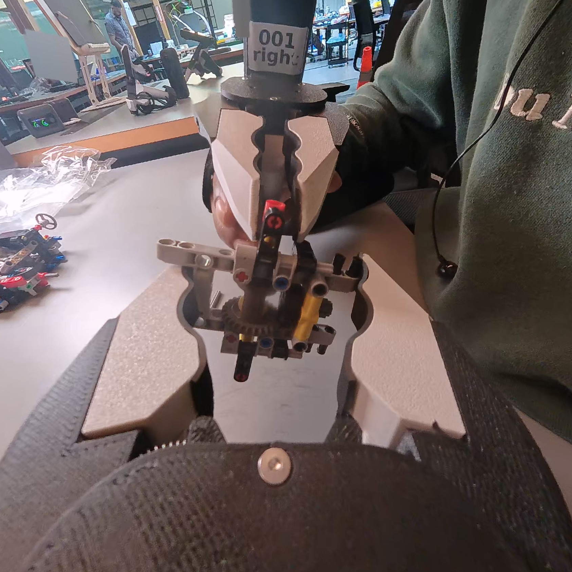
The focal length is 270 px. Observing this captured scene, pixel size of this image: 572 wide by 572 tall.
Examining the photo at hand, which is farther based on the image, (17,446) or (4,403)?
(4,403)

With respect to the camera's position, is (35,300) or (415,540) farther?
(35,300)

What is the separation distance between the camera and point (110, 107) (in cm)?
89.9

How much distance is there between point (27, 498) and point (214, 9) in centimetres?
617.7

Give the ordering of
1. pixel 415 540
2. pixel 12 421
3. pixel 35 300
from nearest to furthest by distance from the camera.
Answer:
pixel 415 540 < pixel 12 421 < pixel 35 300

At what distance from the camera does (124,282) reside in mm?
294

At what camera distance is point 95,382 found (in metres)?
0.068

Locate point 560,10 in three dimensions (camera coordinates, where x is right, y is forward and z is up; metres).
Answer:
(0.127, 0.128, 0.128)

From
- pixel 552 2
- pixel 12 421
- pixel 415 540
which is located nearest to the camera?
pixel 415 540

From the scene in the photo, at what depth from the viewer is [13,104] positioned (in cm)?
230.2

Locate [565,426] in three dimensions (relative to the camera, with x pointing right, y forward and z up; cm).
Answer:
(14.0, 14.5, -7.0)

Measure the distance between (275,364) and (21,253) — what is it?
1.075 ft

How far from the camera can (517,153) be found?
0.149m

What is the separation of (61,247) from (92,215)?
8.5 centimetres

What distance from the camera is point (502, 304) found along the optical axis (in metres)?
0.160

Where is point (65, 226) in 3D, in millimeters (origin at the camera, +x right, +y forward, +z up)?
(-348, 418, 95)

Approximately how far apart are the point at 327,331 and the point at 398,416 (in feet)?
0.237

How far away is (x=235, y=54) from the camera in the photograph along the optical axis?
2.012m

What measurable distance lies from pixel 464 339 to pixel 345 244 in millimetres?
141

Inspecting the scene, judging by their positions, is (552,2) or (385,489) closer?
(385,489)

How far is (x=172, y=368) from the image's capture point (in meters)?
0.072

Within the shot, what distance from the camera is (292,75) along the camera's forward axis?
7.85 inches

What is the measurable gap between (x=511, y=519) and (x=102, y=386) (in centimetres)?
8.7
